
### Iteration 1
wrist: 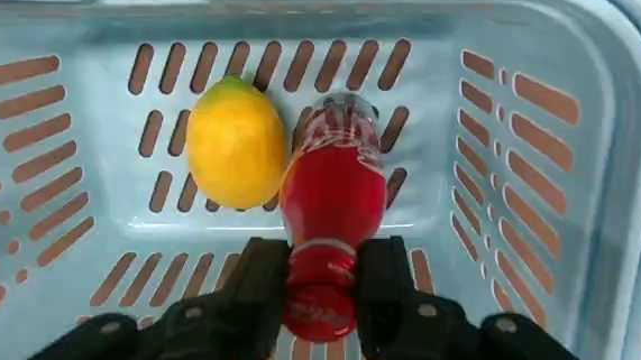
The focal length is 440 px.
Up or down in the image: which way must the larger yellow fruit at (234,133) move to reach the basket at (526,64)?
up


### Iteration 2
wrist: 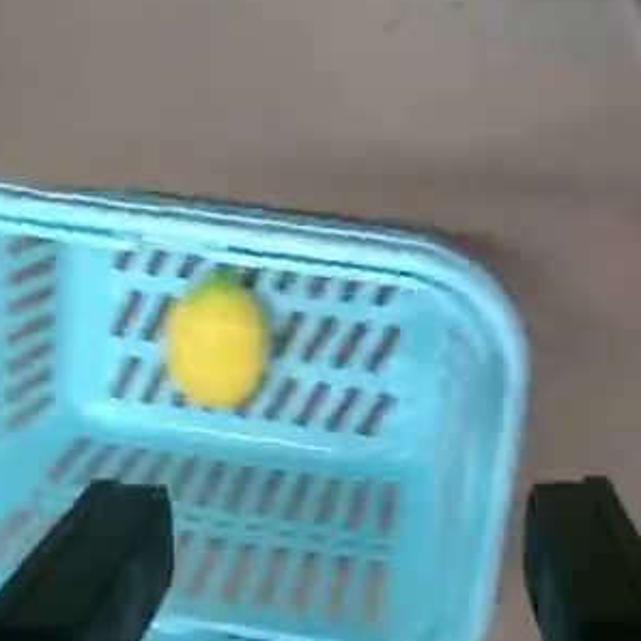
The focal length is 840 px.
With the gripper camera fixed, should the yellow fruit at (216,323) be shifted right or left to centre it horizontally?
right

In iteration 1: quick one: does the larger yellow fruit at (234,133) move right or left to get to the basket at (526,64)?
right

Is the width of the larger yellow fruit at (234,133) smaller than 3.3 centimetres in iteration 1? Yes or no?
no

